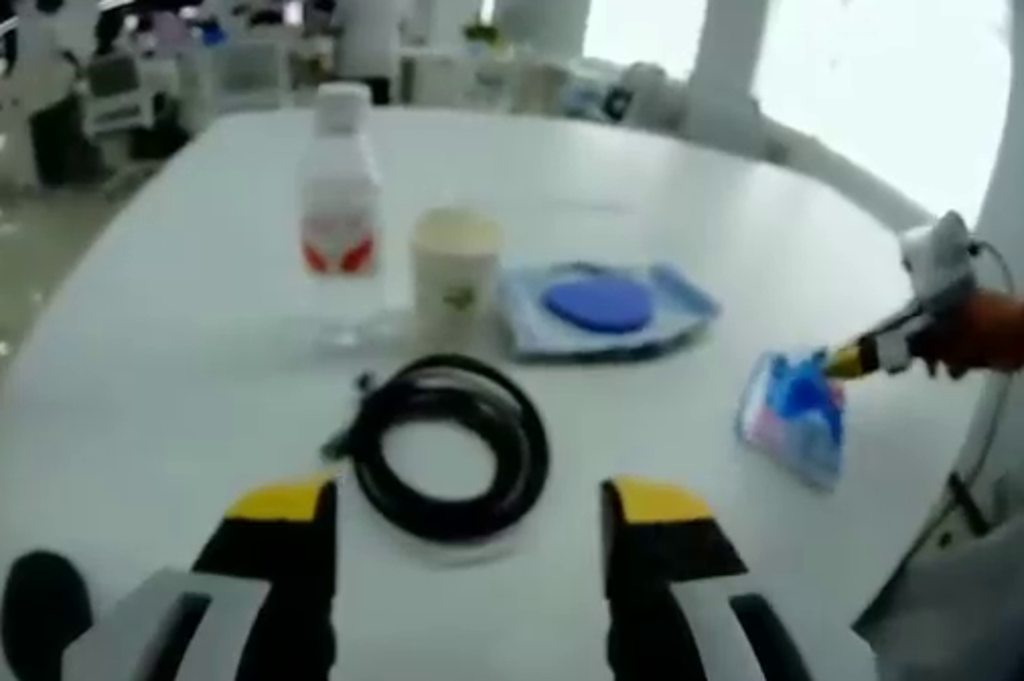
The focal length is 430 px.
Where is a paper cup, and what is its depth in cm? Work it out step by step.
Pixel: (455, 240)
Endpoints: (414, 277), (495, 277)
Apparent span = 495 − 414 = 81 px
True span ≈ 5.4 cm
Depth = focal length × true span ÷ apparent span = 430 × 5.4 ÷ 81 = 28.7 cm
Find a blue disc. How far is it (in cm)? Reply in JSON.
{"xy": [603, 305], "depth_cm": 35.9}
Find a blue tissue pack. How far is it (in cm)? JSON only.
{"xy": [793, 408], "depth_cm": 27.0}
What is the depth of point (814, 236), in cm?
70.9
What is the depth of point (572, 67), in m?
2.849
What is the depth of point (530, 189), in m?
0.600
